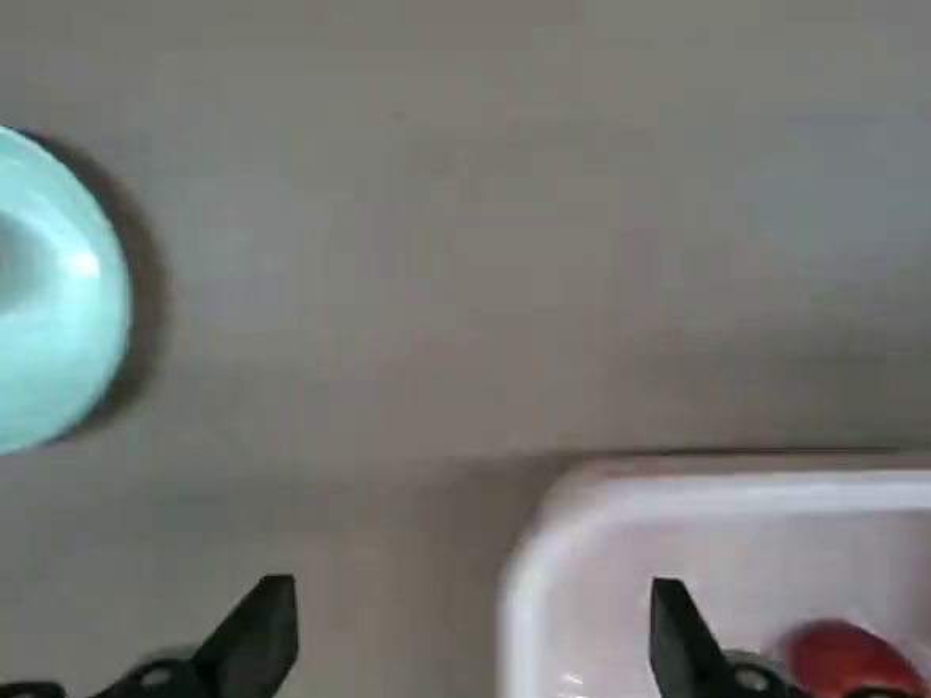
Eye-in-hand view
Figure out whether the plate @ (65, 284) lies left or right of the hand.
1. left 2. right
1
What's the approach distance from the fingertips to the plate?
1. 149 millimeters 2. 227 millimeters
2
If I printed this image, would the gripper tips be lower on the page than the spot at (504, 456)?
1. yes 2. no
1
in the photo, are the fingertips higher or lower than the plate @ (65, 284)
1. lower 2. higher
1
